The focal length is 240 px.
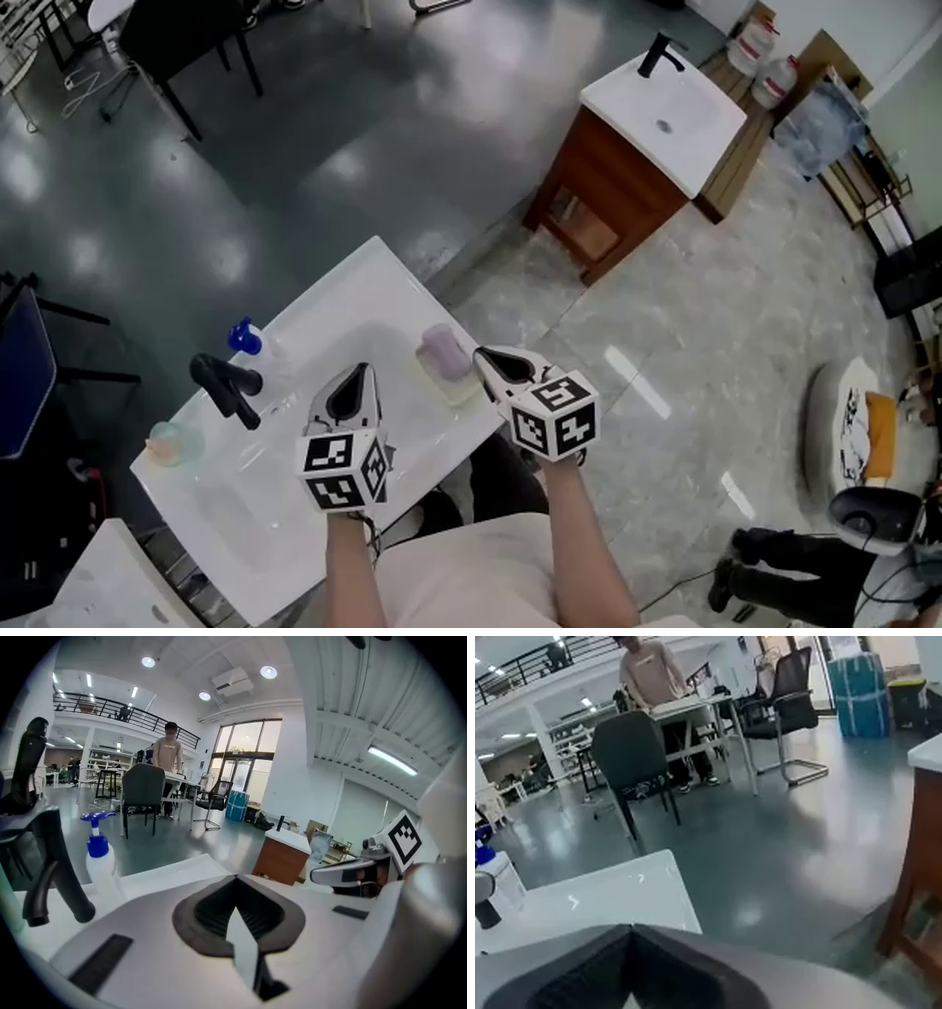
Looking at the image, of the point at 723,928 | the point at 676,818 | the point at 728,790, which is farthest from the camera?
the point at 728,790

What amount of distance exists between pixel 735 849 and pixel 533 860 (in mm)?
1564

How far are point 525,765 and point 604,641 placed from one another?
3.66m

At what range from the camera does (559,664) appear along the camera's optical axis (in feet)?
13.36

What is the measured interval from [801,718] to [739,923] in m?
1.45

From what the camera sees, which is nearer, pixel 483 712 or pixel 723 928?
pixel 723 928

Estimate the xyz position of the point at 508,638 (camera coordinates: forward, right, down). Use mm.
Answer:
(3252, -4317, -4434)

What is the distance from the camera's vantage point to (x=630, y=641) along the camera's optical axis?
1495 mm

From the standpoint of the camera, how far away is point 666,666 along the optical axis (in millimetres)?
1707

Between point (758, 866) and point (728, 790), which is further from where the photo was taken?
point (728, 790)

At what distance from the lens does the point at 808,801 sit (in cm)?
153.2

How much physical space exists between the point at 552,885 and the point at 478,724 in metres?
6.44

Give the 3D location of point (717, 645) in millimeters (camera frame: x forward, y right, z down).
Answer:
(5259, 477, -4395)

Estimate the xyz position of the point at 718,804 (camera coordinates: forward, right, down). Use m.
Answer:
(1.788, 0.077, -0.132)

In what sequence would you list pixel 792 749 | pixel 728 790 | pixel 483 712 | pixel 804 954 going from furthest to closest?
pixel 483 712
pixel 792 749
pixel 728 790
pixel 804 954

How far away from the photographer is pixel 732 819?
1.51 metres

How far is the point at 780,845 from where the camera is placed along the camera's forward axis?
46.88 inches

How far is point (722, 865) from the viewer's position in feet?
3.72

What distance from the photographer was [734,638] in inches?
185.87

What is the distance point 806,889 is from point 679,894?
73.7 centimetres

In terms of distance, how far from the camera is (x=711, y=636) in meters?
4.94

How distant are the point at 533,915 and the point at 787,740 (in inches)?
130.27

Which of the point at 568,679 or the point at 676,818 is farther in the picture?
the point at 568,679
